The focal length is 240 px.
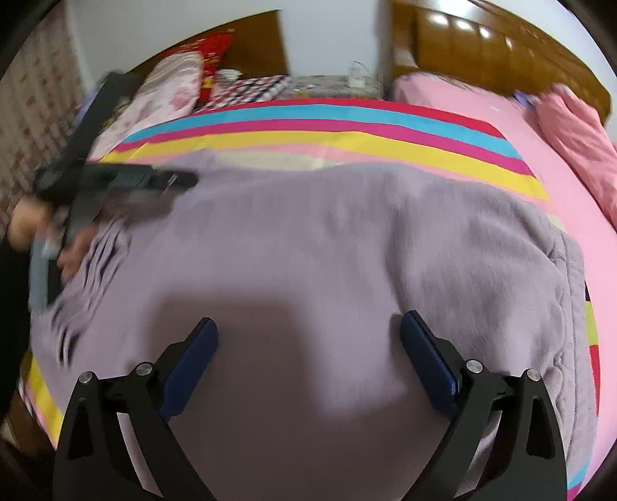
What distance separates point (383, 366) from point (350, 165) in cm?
14.7

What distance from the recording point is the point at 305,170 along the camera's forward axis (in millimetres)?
196

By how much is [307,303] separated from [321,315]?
0.010 metres

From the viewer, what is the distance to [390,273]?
126 millimetres

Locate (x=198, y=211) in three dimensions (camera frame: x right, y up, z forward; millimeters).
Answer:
(-92, 36, 178)

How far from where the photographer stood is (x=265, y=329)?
117 mm

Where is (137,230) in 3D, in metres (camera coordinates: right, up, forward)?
(-0.160, 0.024, 0.177)

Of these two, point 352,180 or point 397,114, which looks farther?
point 397,114

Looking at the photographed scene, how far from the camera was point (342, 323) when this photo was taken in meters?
0.114

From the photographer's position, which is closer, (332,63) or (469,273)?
(469,273)

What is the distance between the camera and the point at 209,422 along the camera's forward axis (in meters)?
0.089

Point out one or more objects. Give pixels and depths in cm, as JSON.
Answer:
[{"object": "striped bed", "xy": [347, 127], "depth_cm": 24.6}]

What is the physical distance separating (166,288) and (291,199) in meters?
0.108

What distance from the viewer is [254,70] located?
3.585 feet

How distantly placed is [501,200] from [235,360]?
0.674ft

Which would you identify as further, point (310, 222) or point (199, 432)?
point (310, 222)

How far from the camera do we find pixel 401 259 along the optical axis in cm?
12.8

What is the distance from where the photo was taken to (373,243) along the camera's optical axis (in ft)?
0.454
